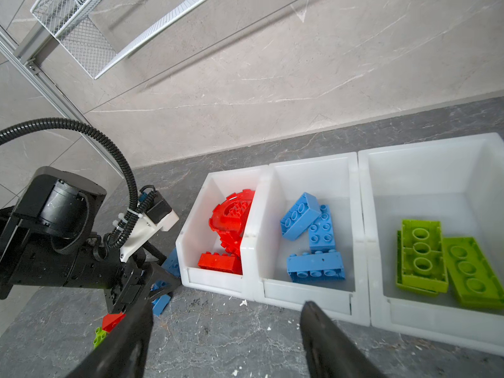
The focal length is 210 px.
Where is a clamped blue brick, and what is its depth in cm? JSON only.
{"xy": [304, 213], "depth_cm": 28.3}
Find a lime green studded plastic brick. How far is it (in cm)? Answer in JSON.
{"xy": [423, 272], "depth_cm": 19.8}
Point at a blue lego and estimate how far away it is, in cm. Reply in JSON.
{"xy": [320, 229], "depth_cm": 28.5}
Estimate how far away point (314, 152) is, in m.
0.426
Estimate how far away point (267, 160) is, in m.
0.477
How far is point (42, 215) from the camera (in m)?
0.201
